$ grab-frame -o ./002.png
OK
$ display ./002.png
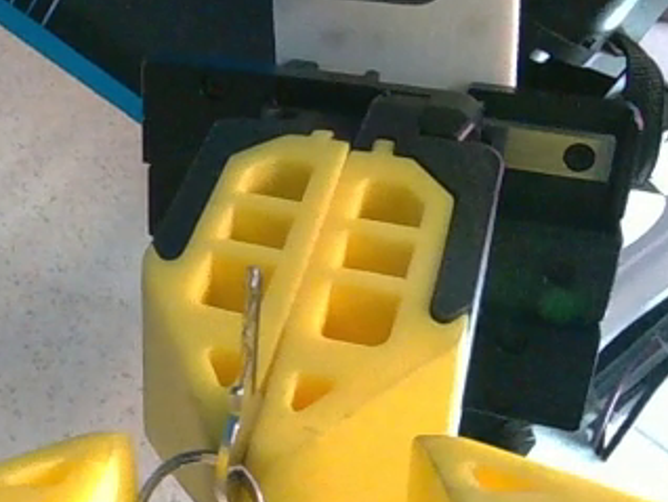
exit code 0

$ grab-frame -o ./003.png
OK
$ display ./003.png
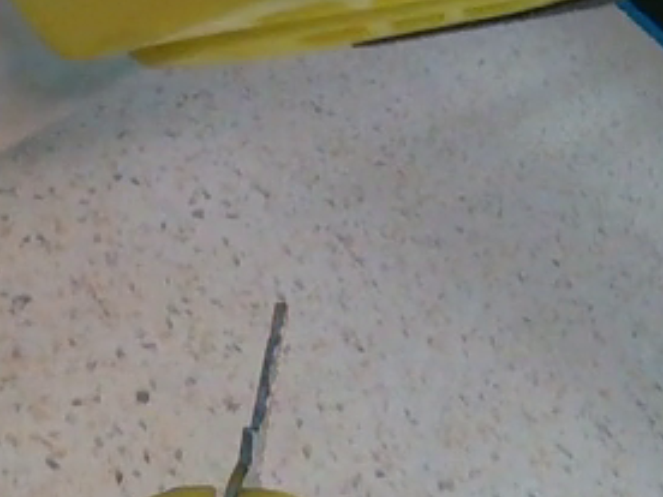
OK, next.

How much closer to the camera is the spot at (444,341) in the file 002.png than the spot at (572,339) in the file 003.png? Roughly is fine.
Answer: 23 cm
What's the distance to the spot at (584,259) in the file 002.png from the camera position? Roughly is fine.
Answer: 17 cm
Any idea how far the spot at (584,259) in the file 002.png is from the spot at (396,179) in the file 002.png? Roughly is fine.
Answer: 5 cm
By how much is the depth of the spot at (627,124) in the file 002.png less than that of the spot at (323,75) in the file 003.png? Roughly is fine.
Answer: 21 cm
